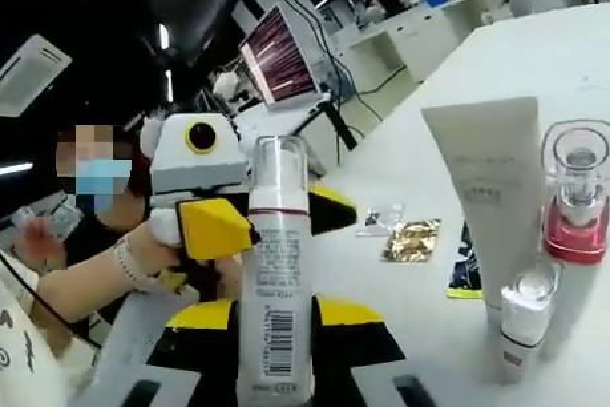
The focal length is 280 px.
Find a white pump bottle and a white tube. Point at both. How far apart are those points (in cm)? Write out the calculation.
White pump bottle: at (278, 307), depth ≈ 9.9 cm
White tube: at (485, 188), depth ≈ 10.7 cm
Offset in the image plane ≈ 10.9 cm
Depth offset = 10.7 − 9.9 = 0.8 cm
Straight-line distance = √(offset in the image plane² + depth offset²) = √(10.9² + 0.8²) = 10.9 cm
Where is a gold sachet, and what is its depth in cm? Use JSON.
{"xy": [413, 242], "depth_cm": 29.0}
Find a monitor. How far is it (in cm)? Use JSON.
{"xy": [281, 55], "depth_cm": 64.3}
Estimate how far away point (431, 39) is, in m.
2.116
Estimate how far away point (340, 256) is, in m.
0.358
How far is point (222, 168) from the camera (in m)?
0.222
